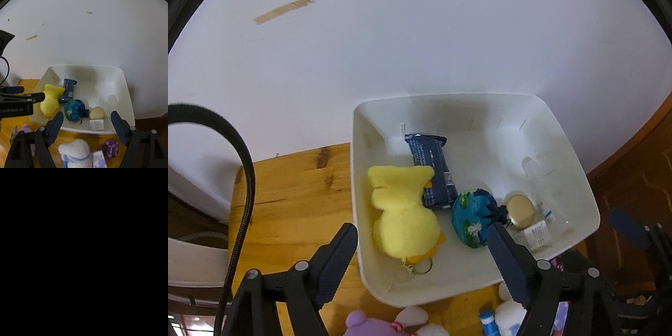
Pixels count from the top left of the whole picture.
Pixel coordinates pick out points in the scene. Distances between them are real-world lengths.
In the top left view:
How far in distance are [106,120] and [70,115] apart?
119mm

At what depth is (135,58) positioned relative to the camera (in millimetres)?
243

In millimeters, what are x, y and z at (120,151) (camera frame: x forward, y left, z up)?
(166, -116, -214)

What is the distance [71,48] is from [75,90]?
0.163m

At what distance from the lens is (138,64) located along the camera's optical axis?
25.4 cm

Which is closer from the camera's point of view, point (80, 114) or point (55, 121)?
point (55, 121)

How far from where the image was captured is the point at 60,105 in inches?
11.20

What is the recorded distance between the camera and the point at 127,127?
2.63 inches

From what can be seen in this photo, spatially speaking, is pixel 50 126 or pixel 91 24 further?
pixel 91 24

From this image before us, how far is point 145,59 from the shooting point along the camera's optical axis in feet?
0.756

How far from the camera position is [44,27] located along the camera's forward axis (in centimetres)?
20.4

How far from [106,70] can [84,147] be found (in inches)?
10.70

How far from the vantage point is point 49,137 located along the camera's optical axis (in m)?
0.060

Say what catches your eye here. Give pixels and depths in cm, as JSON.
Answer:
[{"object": "round tin", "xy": [97, 113], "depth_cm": 22.9}, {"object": "small white box", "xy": [97, 124], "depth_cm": 20.6}]

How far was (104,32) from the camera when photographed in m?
0.204

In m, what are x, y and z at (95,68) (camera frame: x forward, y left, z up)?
(0.304, -0.044, 0.061)

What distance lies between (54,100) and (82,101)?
0.103m

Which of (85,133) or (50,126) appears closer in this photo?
(50,126)
